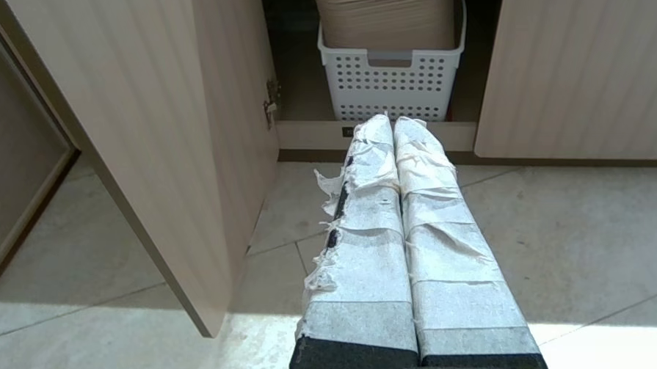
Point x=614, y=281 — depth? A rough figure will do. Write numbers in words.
Seventy-eight centimetres.
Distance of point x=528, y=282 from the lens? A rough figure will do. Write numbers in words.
Eighty centimetres.
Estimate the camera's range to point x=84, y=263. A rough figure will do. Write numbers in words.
Ninety-one centimetres.
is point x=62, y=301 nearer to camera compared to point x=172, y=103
No.
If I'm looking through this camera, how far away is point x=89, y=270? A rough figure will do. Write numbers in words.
Ninety centimetres.
